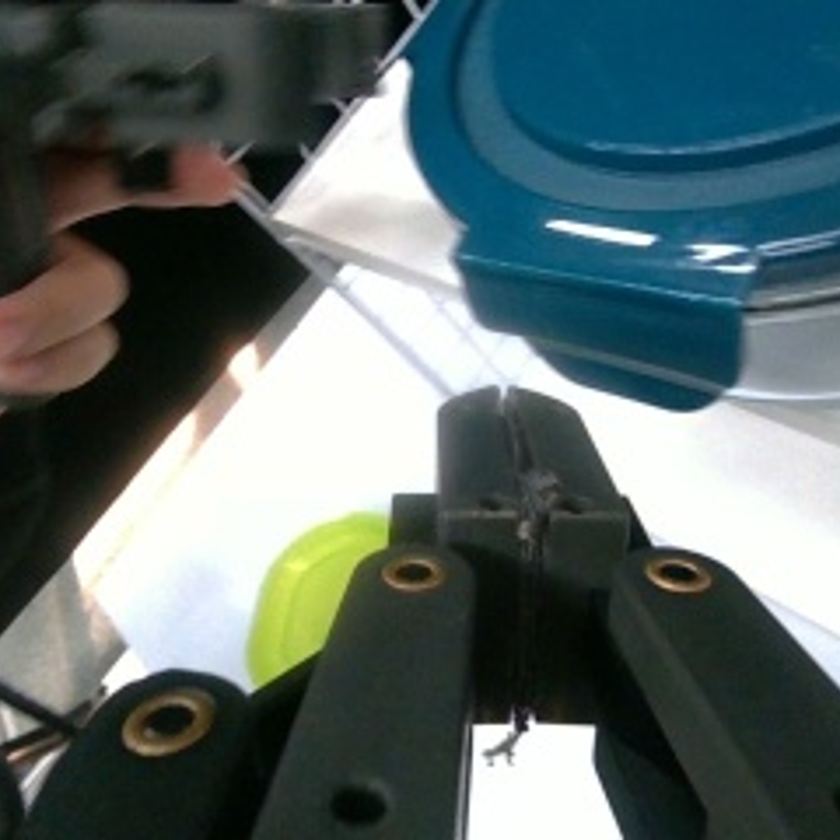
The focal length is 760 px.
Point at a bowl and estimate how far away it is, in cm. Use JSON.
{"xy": [323, 586], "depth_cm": 38.2}
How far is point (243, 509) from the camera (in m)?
0.530
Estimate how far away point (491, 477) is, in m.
0.088
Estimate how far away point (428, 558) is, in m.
0.076
